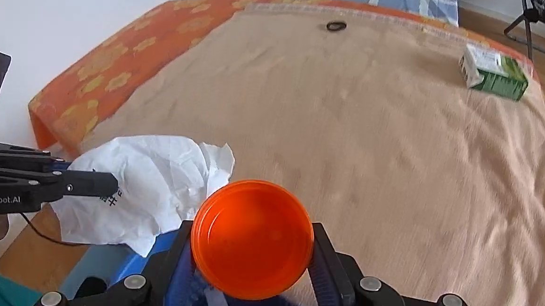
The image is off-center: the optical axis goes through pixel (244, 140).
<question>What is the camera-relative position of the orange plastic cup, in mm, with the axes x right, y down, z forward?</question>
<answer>(1, 32, 111)</answer>
